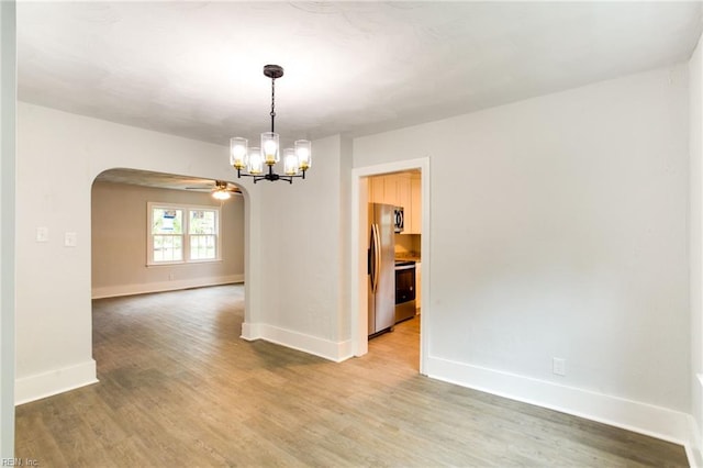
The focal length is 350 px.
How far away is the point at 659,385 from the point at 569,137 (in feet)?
6.13

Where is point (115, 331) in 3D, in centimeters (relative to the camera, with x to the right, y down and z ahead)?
(-344, 142, 506)

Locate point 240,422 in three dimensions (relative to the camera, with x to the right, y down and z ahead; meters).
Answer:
(-0.84, 1.41, 2.60)

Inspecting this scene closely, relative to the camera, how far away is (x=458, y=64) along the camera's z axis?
7.48 ft

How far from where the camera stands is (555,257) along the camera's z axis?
2.79 m

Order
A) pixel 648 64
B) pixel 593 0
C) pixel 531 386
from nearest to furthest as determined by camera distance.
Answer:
1. pixel 593 0
2. pixel 648 64
3. pixel 531 386

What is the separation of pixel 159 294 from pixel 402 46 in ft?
26.5

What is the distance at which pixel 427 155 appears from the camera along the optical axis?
3.49 meters

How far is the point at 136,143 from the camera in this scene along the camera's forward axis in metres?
3.66

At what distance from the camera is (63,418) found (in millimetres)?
2676

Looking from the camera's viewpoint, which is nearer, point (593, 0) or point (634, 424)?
point (593, 0)

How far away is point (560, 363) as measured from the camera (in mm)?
2752

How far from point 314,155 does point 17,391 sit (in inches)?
138

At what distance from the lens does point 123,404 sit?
9.40ft

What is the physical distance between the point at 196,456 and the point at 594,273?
306 cm

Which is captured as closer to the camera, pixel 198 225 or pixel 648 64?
pixel 648 64

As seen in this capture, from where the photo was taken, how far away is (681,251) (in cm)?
233

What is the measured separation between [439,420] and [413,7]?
2.72 meters

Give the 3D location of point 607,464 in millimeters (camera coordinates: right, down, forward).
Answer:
(1568, 1407, 2119)

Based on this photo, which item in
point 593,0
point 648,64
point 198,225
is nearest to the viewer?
point 593,0

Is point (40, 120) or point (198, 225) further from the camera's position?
point (198, 225)

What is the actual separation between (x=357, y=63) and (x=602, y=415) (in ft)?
10.1

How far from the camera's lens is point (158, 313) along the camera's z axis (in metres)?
6.19
